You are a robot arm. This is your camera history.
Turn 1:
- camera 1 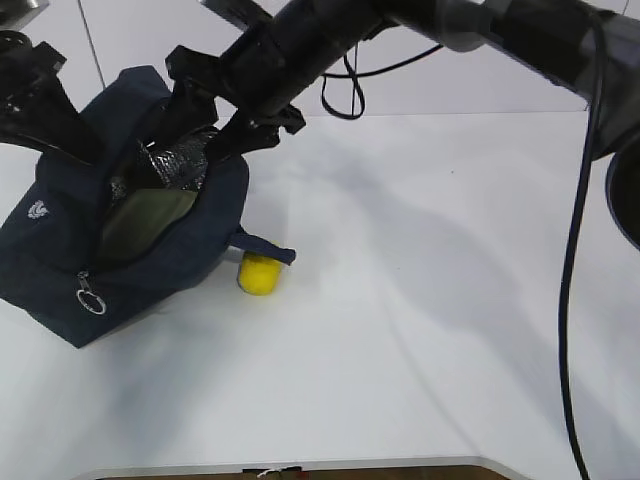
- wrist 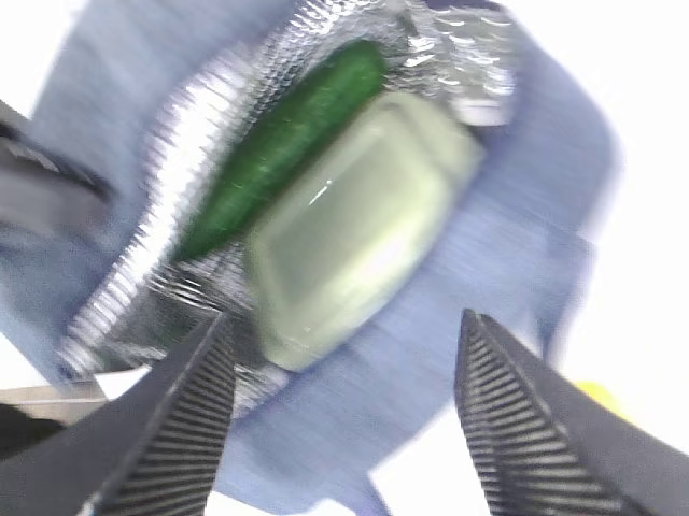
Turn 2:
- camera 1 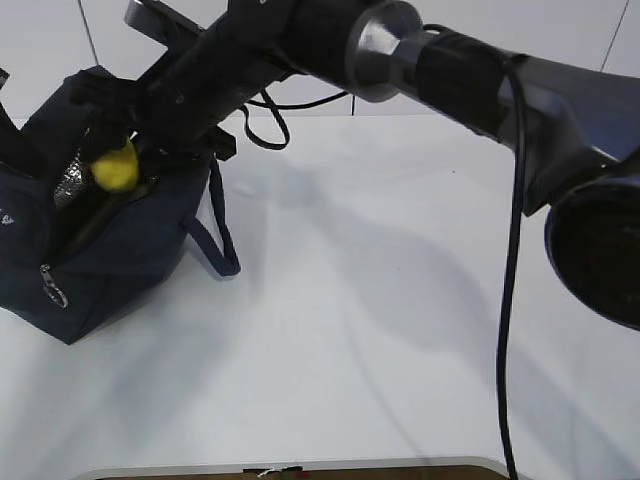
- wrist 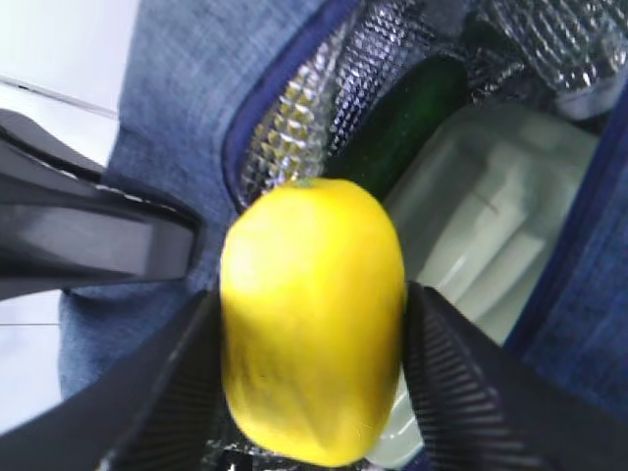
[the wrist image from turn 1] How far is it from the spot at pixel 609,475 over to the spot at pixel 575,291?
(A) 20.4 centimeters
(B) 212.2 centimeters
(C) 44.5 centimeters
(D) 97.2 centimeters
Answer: (A) 20.4 centimeters
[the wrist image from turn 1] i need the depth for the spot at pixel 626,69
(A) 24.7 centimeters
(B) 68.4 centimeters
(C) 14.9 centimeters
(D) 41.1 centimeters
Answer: (A) 24.7 centimeters
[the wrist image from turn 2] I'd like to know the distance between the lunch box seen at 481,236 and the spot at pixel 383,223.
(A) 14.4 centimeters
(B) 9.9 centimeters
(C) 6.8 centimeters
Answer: (C) 6.8 centimeters
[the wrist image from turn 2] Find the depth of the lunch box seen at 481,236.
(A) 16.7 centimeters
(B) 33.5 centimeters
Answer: (A) 16.7 centimeters
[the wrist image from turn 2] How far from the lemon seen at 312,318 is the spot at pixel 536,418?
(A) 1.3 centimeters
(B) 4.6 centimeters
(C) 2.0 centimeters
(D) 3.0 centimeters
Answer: (B) 4.6 centimeters
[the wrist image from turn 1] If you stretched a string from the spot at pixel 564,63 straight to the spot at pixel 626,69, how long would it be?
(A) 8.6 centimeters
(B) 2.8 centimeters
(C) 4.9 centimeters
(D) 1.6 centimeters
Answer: (B) 2.8 centimeters
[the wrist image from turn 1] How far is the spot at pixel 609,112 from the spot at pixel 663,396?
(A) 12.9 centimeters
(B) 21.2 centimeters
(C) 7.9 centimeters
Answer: (A) 12.9 centimeters
